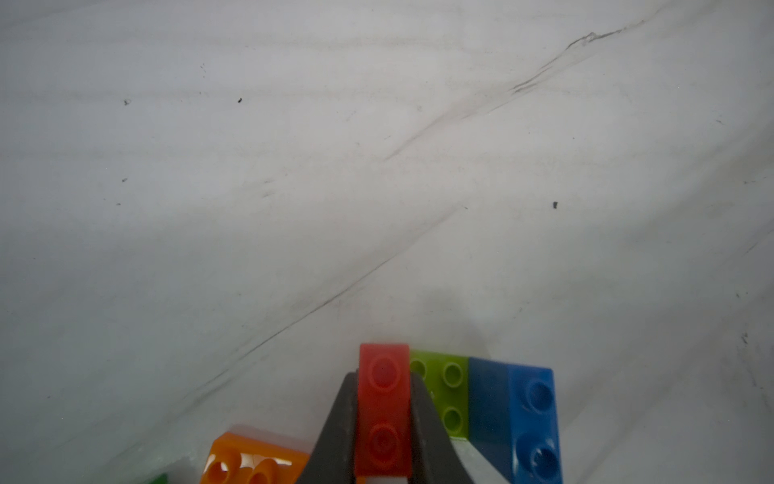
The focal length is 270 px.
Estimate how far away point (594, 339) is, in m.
0.14
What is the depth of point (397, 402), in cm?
7.8
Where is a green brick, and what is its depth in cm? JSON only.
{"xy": [442, 368], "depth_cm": 11.2}
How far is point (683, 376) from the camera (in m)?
0.14
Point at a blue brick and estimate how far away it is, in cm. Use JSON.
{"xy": [512, 402], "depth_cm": 8.4}
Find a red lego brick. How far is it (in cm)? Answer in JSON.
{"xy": [383, 441], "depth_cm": 6.6}
